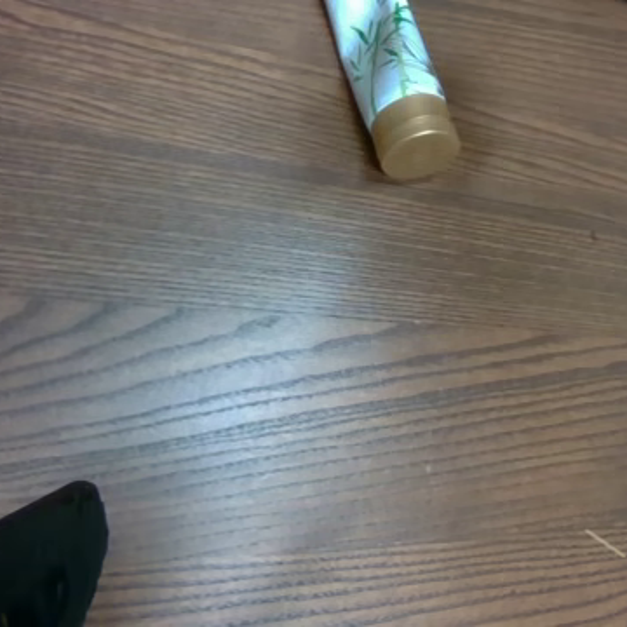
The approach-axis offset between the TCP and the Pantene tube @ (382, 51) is 295 millimetres.
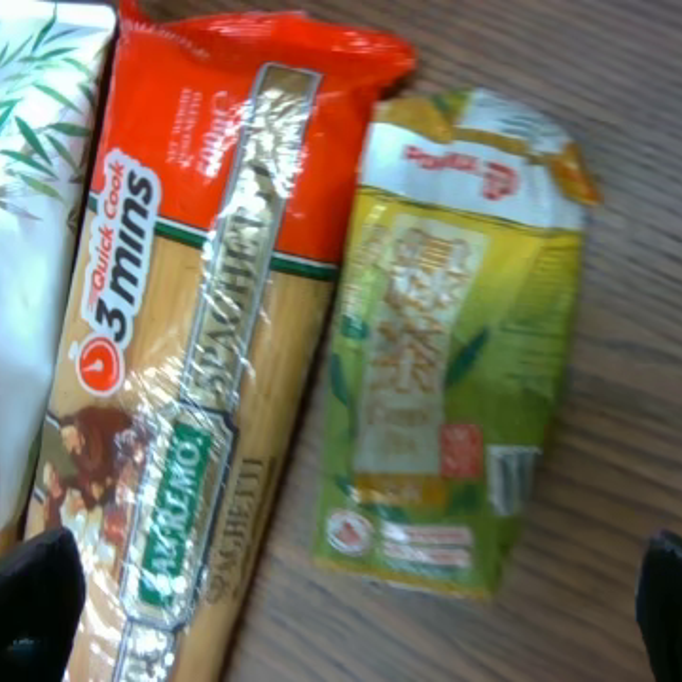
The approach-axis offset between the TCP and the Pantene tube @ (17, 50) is 135 millimetres.
